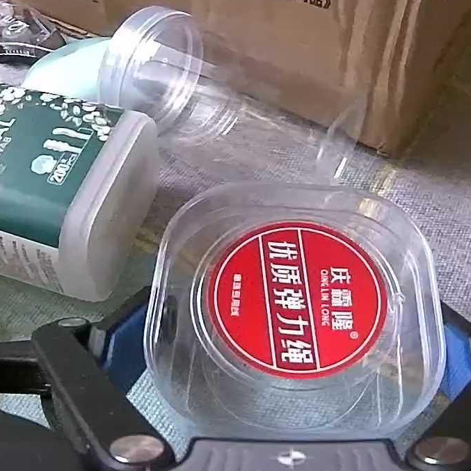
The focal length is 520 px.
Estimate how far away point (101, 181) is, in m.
0.143
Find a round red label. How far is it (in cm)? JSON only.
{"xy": [295, 296], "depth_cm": 11.5}
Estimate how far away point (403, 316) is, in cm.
11.3
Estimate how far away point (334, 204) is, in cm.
13.3
